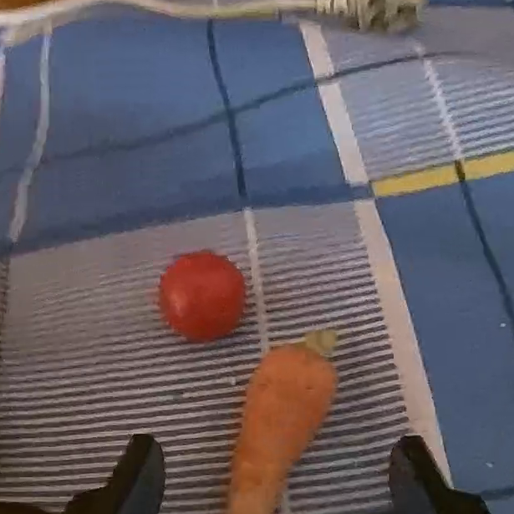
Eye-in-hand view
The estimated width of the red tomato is 0.026 m.
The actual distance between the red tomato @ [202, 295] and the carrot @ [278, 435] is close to 0.045 m.
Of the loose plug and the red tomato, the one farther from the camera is the loose plug.
